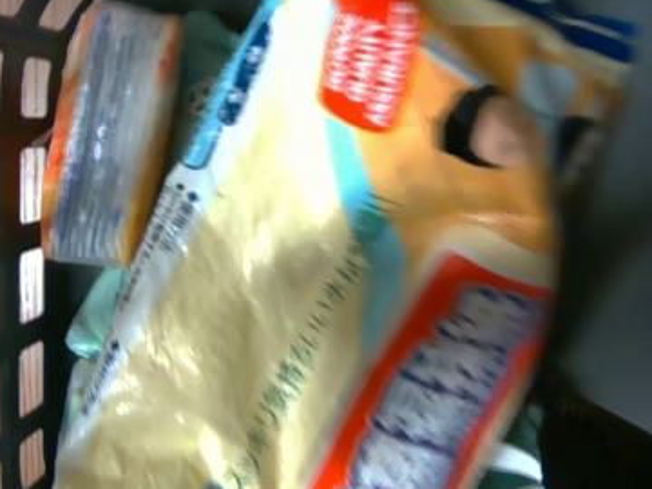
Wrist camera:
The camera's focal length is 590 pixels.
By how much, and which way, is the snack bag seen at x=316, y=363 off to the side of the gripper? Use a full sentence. Lining my fingers up with the snack bag seen at x=316, y=363 takes a sideways move of 0.02 m right.
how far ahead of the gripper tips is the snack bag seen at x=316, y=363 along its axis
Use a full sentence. The snack bag seen at x=316, y=363 lies ahead of the gripper tips, along the gripper axis, by 0.05 m.
